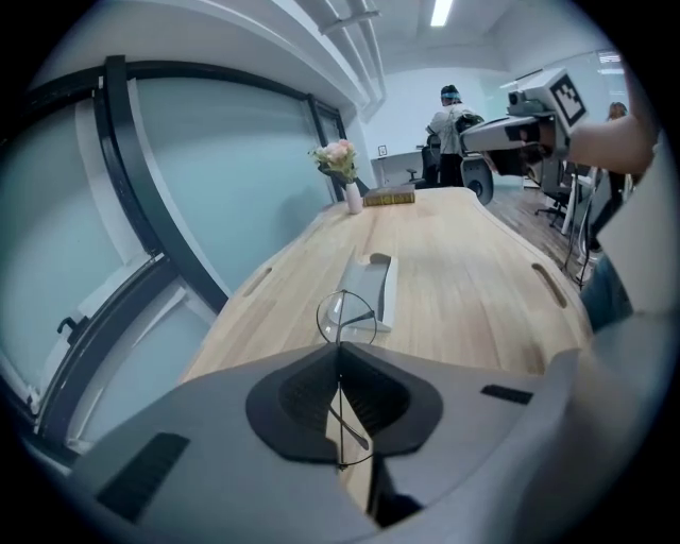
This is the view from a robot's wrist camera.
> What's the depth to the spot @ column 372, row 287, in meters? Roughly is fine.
I'd say 0.29 m.
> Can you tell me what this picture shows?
A gripper holds round glasses over a wooden table with a white holder, a book and a vase of flowers, while people stand in the room beyond.
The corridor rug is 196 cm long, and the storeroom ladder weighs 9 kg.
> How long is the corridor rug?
The corridor rug is 196 cm long.
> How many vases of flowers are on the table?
Just one
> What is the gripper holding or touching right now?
A pair of thin-framed round glasses
